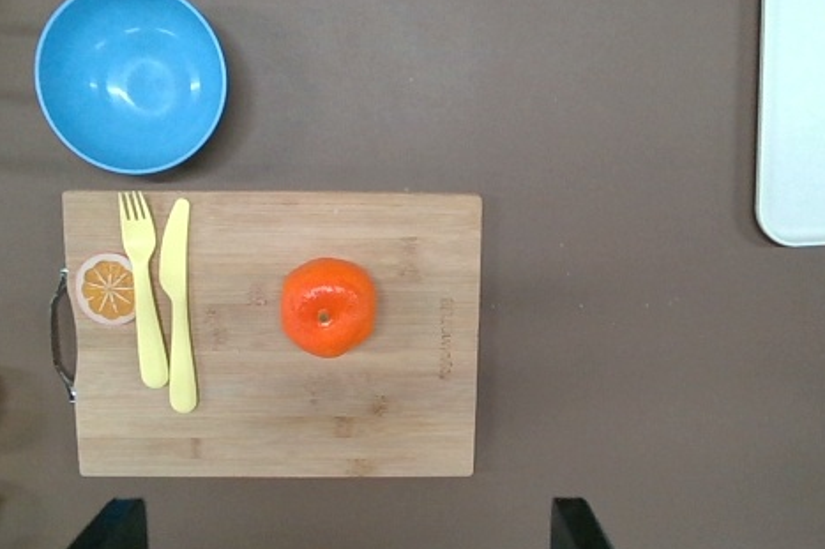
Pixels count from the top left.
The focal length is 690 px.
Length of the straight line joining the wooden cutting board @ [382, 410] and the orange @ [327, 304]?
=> about 124 mm
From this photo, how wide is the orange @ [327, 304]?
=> about 68 mm
